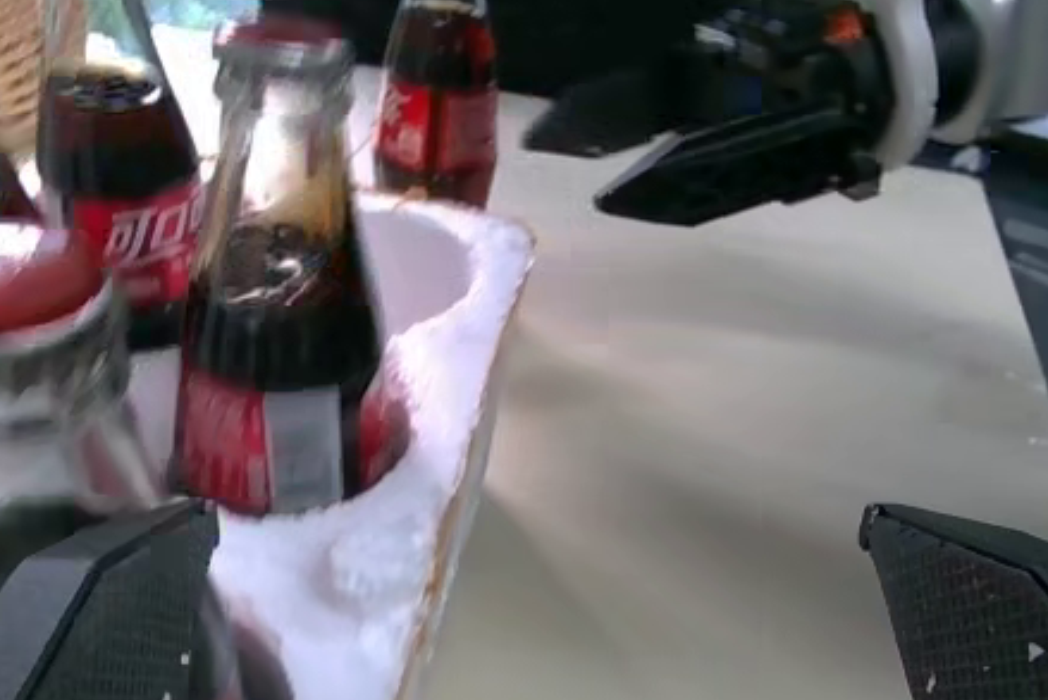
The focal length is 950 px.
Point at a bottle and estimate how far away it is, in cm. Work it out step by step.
Pixel: (438, 130)
Opposite edges: (391, 43), (496, 47)
Span in pixels = sqrt((496 - 391)**2 + (47 - 43)**2) = 105 px
Actual span ~ 4.3 cm
Distance from the camera = focal length * actual span / span in pixels = 950 * 4.3 / 105 = 38.9 cm
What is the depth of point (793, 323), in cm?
45.2
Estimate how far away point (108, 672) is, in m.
0.075
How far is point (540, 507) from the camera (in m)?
0.334
